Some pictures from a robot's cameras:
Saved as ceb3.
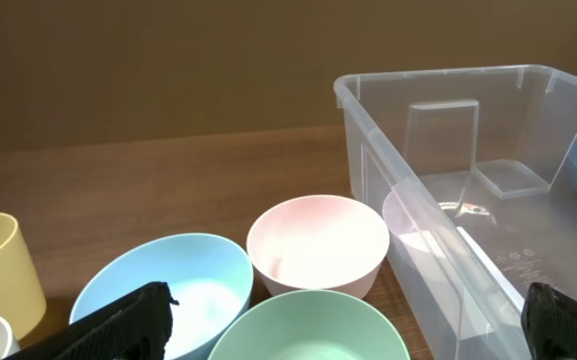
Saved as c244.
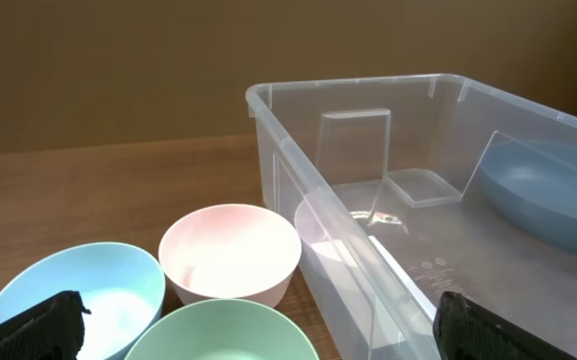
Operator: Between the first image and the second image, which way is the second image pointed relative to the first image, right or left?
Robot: right
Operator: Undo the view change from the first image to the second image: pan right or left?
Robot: left
